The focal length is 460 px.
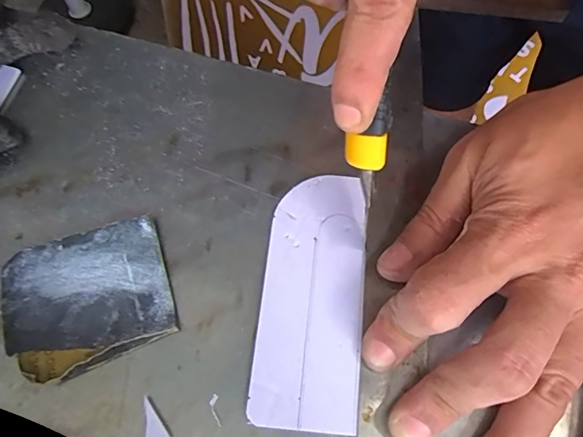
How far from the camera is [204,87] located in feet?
0.798

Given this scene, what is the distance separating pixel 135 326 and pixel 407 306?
0.114 meters

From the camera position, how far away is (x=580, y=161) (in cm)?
16.5

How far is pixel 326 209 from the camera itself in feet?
0.686

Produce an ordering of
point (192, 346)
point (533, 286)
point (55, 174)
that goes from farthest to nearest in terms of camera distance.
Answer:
point (55, 174) → point (192, 346) → point (533, 286)

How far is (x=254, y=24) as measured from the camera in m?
0.943

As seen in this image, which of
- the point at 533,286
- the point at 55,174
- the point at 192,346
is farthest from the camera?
the point at 55,174

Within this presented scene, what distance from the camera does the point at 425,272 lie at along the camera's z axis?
0.523 ft

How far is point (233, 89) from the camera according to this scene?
0.241 m

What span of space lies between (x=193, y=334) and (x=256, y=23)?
0.871 metres

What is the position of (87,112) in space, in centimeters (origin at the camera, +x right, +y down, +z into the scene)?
(-10.8, -5.6, 24.4)

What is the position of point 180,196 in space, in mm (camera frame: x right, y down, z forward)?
(-53, -10, 220)

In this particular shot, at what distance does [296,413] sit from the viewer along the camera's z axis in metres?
0.178

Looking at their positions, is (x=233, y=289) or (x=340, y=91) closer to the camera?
(x=340, y=91)

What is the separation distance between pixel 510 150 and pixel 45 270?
20.1cm

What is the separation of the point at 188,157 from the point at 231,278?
6.7 cm

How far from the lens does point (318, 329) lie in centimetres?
18.9

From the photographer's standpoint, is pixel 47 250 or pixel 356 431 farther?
pixel 47 250

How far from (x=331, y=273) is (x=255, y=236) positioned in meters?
0.039

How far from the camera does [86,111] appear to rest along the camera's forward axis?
0.244 meters

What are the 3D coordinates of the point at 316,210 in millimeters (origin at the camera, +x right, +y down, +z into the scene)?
(11, -4, 209)

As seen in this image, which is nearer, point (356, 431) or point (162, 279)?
point (356, 431)

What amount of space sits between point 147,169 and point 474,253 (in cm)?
15.6
